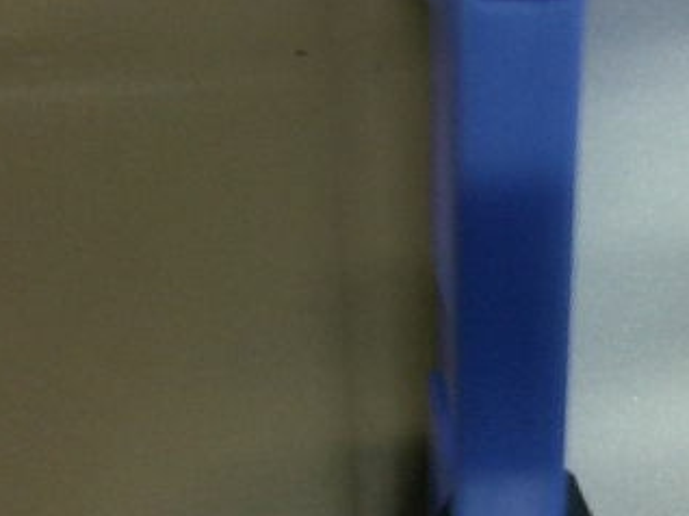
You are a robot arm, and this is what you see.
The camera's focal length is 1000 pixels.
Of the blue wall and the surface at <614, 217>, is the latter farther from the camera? Yes
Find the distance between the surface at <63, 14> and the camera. 19.6 cm
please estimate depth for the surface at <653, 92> 21.6 cm
